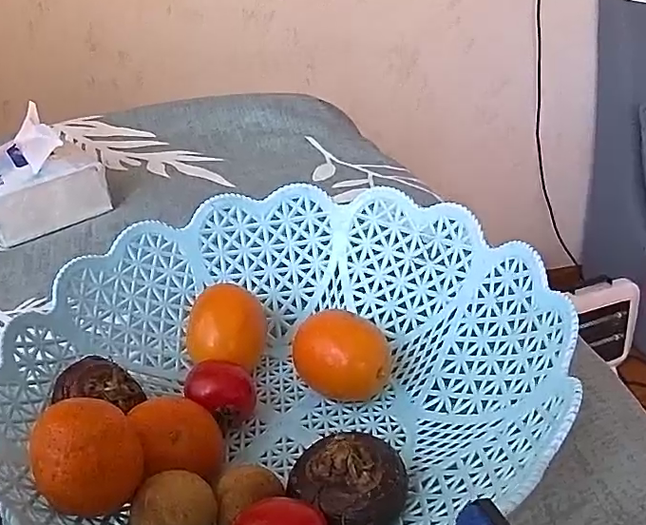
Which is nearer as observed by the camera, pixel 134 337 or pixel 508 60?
pixel 134 337

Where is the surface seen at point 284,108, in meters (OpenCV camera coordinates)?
(-0.035, -0.155, 0.575)

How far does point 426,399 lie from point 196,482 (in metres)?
0.104

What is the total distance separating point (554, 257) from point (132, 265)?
60.86 inches

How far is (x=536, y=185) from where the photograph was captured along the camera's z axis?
1.494 meters

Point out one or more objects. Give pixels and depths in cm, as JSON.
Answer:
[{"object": "light blue lattice basket", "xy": [325, 219], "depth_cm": 28.8}]

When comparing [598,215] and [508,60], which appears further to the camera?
[598,215]

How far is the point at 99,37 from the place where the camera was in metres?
1.082

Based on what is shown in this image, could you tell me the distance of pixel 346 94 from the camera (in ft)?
4.166

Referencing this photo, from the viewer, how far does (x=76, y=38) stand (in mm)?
1070

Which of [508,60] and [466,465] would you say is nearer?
[466,465]

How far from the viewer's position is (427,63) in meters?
1.284

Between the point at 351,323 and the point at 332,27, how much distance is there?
1.109m

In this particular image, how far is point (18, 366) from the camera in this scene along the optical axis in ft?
0.670

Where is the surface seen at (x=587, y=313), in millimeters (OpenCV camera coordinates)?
(597, 94, 1216)

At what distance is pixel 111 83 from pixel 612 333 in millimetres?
1246

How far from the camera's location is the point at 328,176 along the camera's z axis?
1.492 feet

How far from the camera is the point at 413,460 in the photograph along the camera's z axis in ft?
0.679
